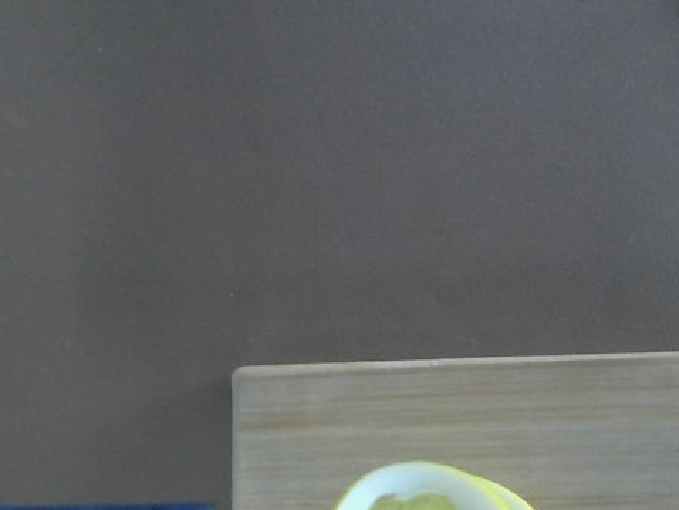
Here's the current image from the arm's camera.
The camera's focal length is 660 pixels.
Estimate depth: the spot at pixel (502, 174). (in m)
Approximately 0.228 m.

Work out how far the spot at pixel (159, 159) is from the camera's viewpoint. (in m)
Approximately 0.244 m.

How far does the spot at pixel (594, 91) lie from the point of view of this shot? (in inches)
Approximately 9.0 in.

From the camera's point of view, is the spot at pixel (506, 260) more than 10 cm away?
Yes.

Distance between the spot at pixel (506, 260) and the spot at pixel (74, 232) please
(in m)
Approximately 0.155 m.

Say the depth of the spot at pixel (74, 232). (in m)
Approximately 0.243 m.

